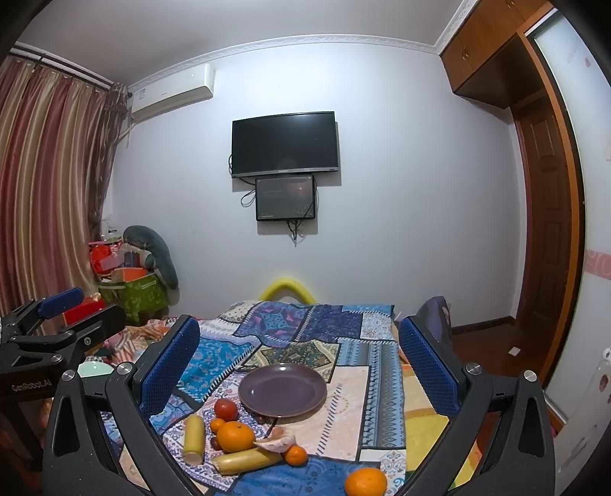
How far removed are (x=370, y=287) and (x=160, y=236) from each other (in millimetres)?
1685

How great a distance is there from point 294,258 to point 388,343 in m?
1.052

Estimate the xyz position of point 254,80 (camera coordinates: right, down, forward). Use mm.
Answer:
(-345, -1349, 1467)

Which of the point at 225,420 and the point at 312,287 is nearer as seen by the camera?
the point at 225,420

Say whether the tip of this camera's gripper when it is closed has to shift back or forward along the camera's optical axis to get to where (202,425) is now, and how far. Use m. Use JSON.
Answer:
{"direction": "forward", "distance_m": 0.193}

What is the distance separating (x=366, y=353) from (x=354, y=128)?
1.450m

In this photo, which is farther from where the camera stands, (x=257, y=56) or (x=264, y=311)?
(x=257, y=56)

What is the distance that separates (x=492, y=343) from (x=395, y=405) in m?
1.723

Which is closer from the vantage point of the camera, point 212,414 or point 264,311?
point 212,414

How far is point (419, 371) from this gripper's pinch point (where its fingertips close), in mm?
70

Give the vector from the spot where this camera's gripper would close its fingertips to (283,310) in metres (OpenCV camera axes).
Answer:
(-0.059, 0.186, 0.760)

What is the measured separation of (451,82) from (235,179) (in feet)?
6.458

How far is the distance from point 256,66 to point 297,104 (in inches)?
21.46

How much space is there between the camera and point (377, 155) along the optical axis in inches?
57.98

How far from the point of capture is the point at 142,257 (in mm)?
1511

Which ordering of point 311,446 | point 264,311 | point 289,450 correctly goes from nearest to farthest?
point 289,450, point 311,446, point 264,311

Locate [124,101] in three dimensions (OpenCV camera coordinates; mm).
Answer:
(-1712, -1487, 1464)

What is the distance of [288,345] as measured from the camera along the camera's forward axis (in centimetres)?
69.7

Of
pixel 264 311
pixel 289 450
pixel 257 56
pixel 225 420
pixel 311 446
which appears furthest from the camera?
pixel 257 56

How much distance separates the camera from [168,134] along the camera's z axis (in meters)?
1.594

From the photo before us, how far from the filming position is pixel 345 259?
1.592 meters

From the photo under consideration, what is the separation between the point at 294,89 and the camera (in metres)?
1.454

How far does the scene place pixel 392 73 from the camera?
1.351m

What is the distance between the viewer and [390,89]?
54.24 inches

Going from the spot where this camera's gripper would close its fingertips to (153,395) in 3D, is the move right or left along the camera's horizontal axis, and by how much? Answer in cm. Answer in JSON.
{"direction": "left", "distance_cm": 5.6}

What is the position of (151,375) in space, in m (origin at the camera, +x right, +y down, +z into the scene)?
(-0.055, 0.045, 0.066)

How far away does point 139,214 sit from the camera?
1.701 meters
